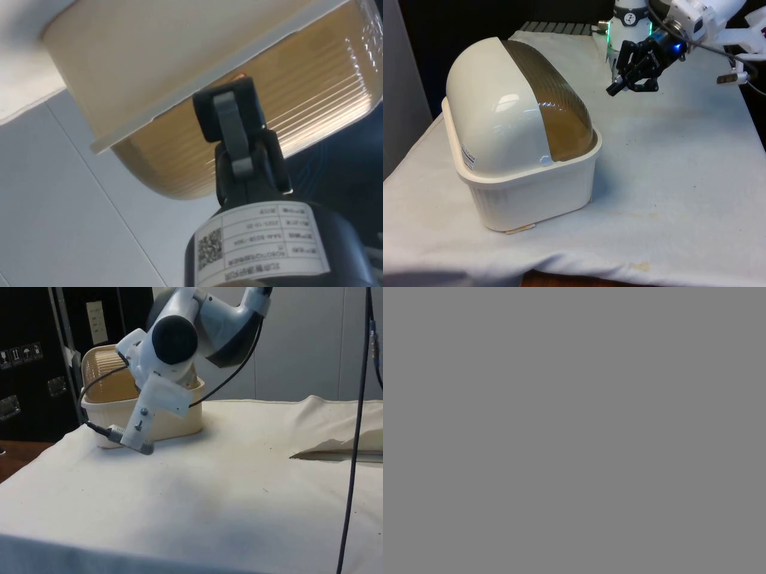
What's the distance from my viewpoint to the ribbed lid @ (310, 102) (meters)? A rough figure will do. 0.36 metres
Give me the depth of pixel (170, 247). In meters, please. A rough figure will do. 1.40 metres
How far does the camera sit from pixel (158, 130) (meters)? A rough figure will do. 0.37 metres
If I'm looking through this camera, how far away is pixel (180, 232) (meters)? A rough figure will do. 1.41 metres
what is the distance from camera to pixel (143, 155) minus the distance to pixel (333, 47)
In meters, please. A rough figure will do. 0.06 metres
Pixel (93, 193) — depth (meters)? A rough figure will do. 1.32 metres
